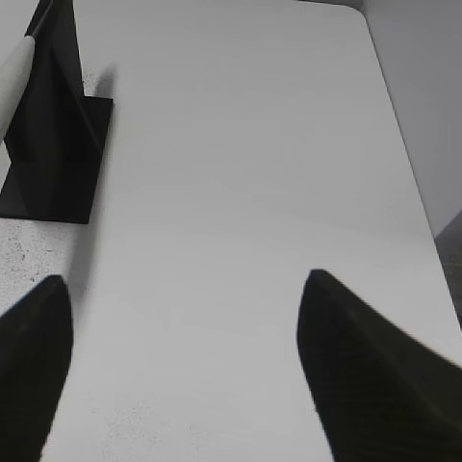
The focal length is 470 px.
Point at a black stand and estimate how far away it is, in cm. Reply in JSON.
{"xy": [58, 132], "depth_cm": 39.0}
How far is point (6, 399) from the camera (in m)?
0.078
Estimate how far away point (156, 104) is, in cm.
49.7
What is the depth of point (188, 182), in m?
0.438
